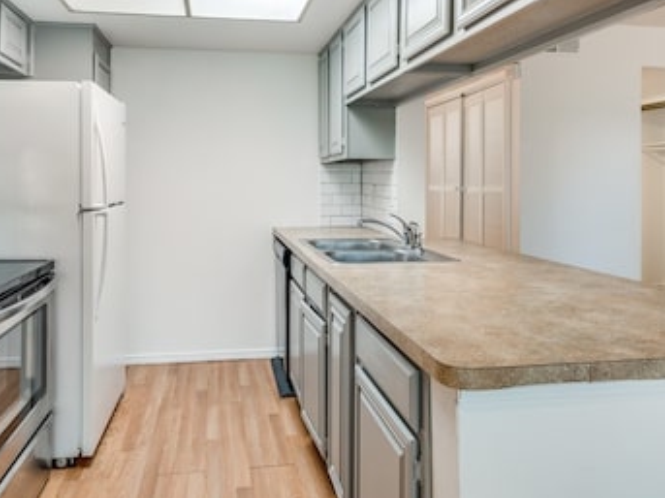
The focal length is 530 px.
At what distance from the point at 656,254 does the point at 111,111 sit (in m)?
6.23

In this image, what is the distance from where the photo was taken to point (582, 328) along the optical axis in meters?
1.29

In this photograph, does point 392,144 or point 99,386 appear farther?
point 392,144

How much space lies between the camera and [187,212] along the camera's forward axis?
3741mm

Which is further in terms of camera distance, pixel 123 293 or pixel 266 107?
pixel 266 107

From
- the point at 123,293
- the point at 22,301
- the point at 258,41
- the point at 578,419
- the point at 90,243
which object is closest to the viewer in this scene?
the point at 578,419

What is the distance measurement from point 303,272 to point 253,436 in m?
0.87

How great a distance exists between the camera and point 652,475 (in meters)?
1.20

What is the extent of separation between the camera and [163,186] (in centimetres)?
368

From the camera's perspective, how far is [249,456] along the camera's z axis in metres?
2.54

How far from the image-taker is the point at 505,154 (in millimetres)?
3448

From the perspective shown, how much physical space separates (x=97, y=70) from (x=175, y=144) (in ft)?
2.42

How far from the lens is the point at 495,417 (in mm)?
1106

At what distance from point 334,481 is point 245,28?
2.50 m

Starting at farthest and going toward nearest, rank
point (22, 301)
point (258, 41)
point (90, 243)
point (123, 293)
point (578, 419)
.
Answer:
point (258, 41) > point (123, 293) > point (90, 243) > point (22, 301) > point (578, 419)

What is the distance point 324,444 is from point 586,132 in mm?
2889

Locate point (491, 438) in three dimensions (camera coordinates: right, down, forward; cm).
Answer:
(30, 36, 111)

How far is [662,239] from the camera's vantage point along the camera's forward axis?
641 centimetres

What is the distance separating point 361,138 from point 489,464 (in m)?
2.33

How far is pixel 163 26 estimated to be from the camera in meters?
3.04

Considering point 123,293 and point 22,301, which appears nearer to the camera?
point 22,301

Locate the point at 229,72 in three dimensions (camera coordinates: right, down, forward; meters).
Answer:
(-0.76, -1.29, 3.69)

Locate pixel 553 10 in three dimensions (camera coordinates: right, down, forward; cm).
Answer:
(60, -66, 146)
